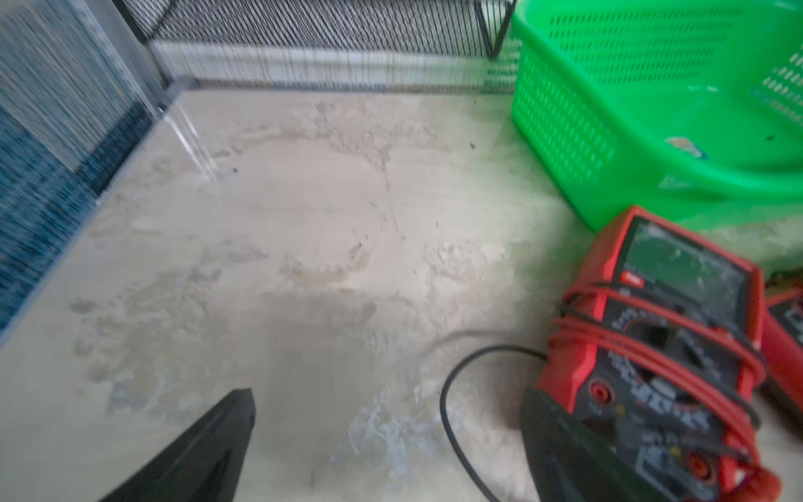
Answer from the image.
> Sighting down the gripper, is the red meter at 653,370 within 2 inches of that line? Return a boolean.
False
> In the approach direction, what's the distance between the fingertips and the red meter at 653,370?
2.8 centimetres or so.
